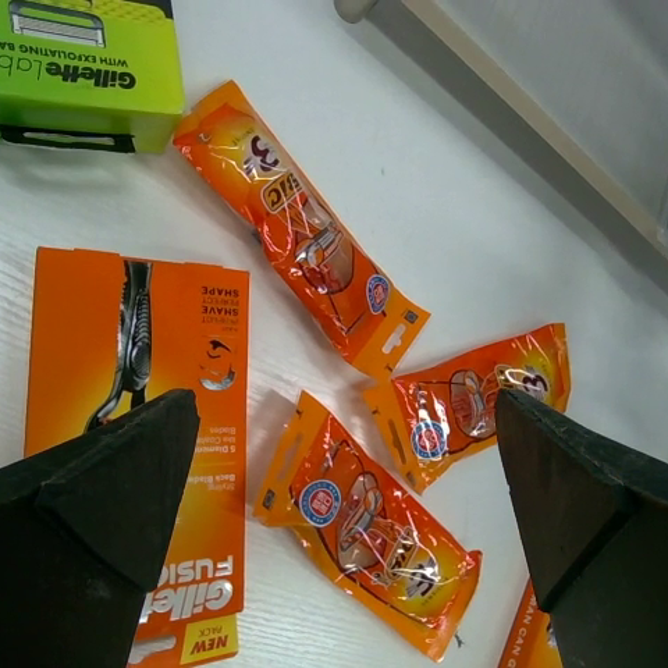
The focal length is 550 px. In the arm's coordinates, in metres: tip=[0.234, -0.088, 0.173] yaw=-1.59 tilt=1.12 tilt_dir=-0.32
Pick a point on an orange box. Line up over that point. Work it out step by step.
Orange box: at (176, 316)
Where the gripper would land: (190, 410)
Gap right in the image ≈ -0.016 m
Gap up in the image ≈ 0.046 m
Image right, in the arm's axes = (cos(yaw), sin(yaw)) = (cos(-1.59), sin(-1.59)) = (-0.019, -1.000)
Image up, in the arm's axes = (-sin(yaw), cos(yaw)) = (1.000, -0.019)
Move = gap right × image right + gap up × image up = -0.016 × (-0.019, -1.000) + 0.046 × (1.000, -0.019) = (0.046, 0.015) m
Target = tip + move = (0.234, -0.088) + (0.046, 0.015) = (0.280, -0.073) m
Distance to move = √(0.046² + 0.015²) = 0.048 m
Already lined up (within 0.02 m)? 0.048 ≥ 0.02, so no
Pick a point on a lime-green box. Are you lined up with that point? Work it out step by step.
Lime-green box: at (43, 73)
Where the gripper would land: (190, 410)
Gap right in the image ≈ -0.080 m
Gap up in the image ≈ 0.135 m
Image right, in the arm's axes = (cos(yaw), sin(yaw)) = (cos(-1.59), sin(-1.59)) = (-0.019, -1.000)
Image up, in the arm's axes = (-sin(yaw), cos(yaw)) = (1.000, -0.019)
Move = gap right × image right + gap up × image up = -0.080 × (-0.019, -1.000) + 0.135 × (1.000, -0.019) = (0.137, 0.077) m
Target = tip + move = (0.234, -0.088) + (0.137, 0.077) = (0.371, -0.011) m
Distance to move = √(0.137² + 0.077²) = 0.157 m
Lined up (within 0.02 m)? 0.157 ≥ 0.02, so no
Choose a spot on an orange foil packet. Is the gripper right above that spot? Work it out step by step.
Orange foil packet: at (433, 414)
Where the gripper would land: (190, 410)
Gap right in the image ≈ 0.149 m
Gap up in the image ≈ -0.001 m
Image right, in the arm's axes = (cos(yaw), sin(yaw)) = (cos(-1.59), sin(-1.59)) = (-0.019, -1.000)
Image up, in the arm's axes = (-sin(yaw), cos(yaw)) = (1.000, -0.019)
Move = gap right × image right + gap up × image up = 0.149 × (-0.019, -1.000) + (-0.001) × (1.000, -0.019) = (-0.004, -0.149) m
Target = tip + move = (0.234, -0.088) + (-0.004, -0.149) = (0.230, -0.237) m
Distance to move = √((-0.004)² + (-0.149)²) = 0.149 m
Lined up (within 0.02 m)? 0.149 ≥ 0.02, so no
